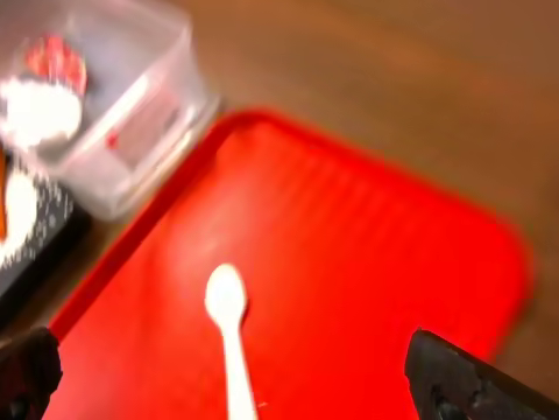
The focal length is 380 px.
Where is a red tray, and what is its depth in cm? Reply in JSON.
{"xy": [374, 233], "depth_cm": 32.2}
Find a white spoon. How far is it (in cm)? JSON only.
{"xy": [234, 327], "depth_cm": 32.0}
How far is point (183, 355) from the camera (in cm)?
32.2
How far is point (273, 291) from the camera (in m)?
0.325
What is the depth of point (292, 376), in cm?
29.6
